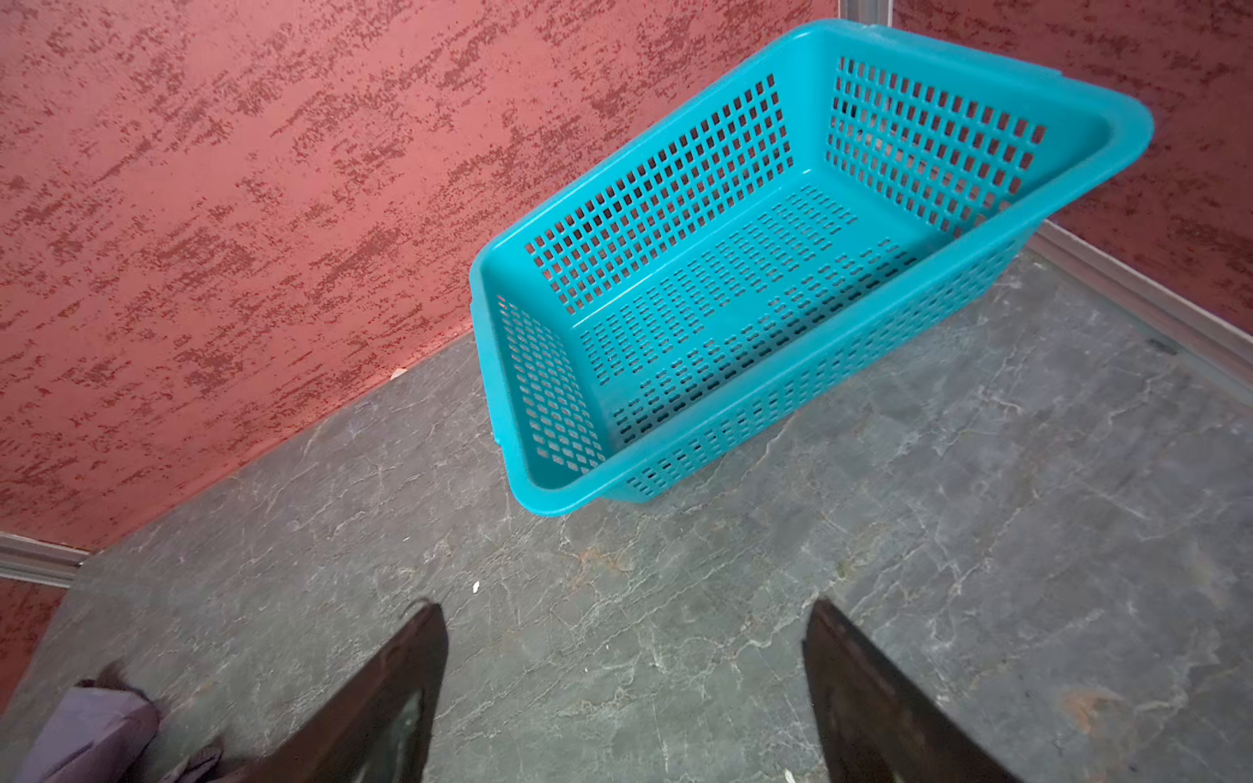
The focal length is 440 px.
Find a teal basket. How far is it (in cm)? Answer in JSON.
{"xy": [837, 194], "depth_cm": 39.3}
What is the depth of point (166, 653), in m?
0.453
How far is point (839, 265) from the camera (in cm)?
35.4
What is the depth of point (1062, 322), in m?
0.267
